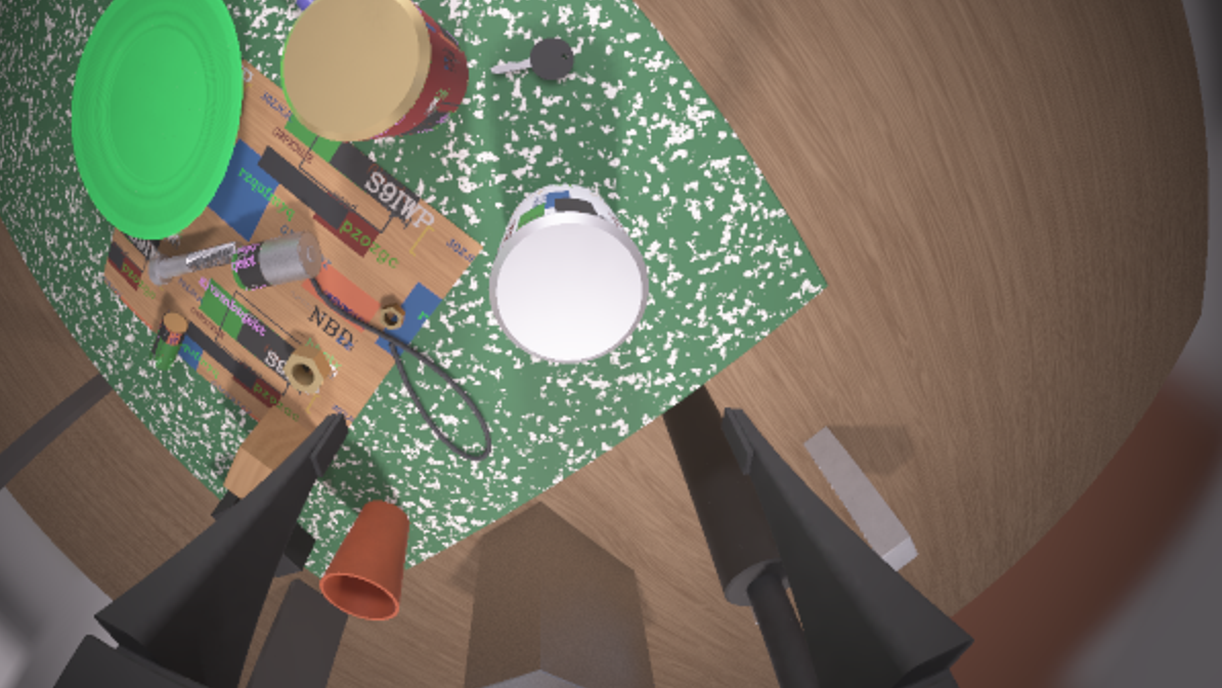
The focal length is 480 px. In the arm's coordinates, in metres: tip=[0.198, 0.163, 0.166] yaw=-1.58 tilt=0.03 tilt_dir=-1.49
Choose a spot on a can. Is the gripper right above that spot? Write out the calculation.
Can: pixel (568, 277)
Spot straight below the gripper: (537, 281)
Offset right in the image ≈ 0.014 m
Offset up in the image ≈ 0.001 m
Image right, in the arm's axes = (cos(yaw), sin(yaw)) = (cos(-1.58), sin(-1.58)) = (-0.009, -1.000)
Image up, in the arm's axes = (-sin(yaw), cos(yaw)) = (1.000, -0.009)
Move = offset right × image right + offset up × image up = 0.014 × (-0.009, -1.000) + 0.001 × (1.000, -0.009) = (0.001, -0.014) m
Goal = tip + move = (0.198, 0.163) + (0.001, -0.014) = (0.199, 0.149) m
Distance to move = √(0.001² + (-0.014)²) = 0.014 m
Lined up (within 0.02 m)? 0.014 < 0.02, so yes
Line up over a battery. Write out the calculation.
Battery: pixel (277, 261)
Spot straight below the gripper: (537, 281)
Offset right in the image ≈ -0.177 m
Offset up in the image ≈ -0.004 m
Image right, in the arm's axes = (cos(yaw), sin(yaw)) = (cos(-1.58), sin(-1.58)) = (-0.009, -1.000)
Image up, in the arm's axes = (-sin(yaw), cos(yaw)) = (1.000, -0.009)
Move = offset right × image right + offset up × image up = -0.177 × (-0.009, -1.000) + (-0.004) × (1.000, -0.009) = (-0.002, 0.177) m
Goal = tip + move = (0.198, 0.163) + (-0.002, 0.177) = (0.196, 0.340) m
Distance to move = √((-0.002)² + 0.177²) = 0.177 m
Lined up already (within 0.02 m)? 0.177 ≥ 0.02, so no
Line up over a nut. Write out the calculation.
Nut: pixel (398, 312)
Spot straight below the gripper: (537, 281)
Offset right in the image ≈ -0.103 m
Offset up in the image ≈ -0.052 m
Image right, in the arm's axes = (cos(yaw), sin(yaw)) = (cos(-1.58), sin(-1.58)) = (-0.009, -1.000)
Image up, in the arm's axes = (-sin(yaw), cos(yaw)) = (1.000, -0.009)
Move = offset right × image right + offset up × image up = -0.103 × (-0.009, -1.000) + (-0.052) × (1.000, -0.009) = (-0.051, 0.103) m
Goal = tip + move = (0.198, 0.163) + (-0.051, 0.103) = (0.147, 0.266) m
Distance to move = √((-0.051)² + 0.103²) = 0.115 m
Lined up already (within 0.02 m)? 0.115 ≥ 0.02, so no
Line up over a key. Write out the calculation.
Key: pixel (543, 60)
Spot straight below the gripper: (537, 281)
Offset right in the image ≈ 0.006 m
Offset up in the image ≈ 0.109 m
Image right, in the arm's axes = (cos(yaw), sin(yaw)) = (cos(-1.58), sin(-1.58)) = (-0.009, -1.000)
Image up, in the arm's axes = (-sin(yaw), cos(yaw)) = (1.000, -0.009)
Move = offset right × image right + offset up × image up = 0.006 × (-0.009, -1.000) + 0.109 × (1.000, -0.009) = (0.109, -0.007) m
Goal = tip + move = (0.198, 0.163) + (0.109, -0.007) = (0.307, 0.156) m
Distance to move = √(0.109² + (-0.007)²) = 0.109 m
Lined up already (within 0.02 m)? 0.109 ≥ 0.02, so no
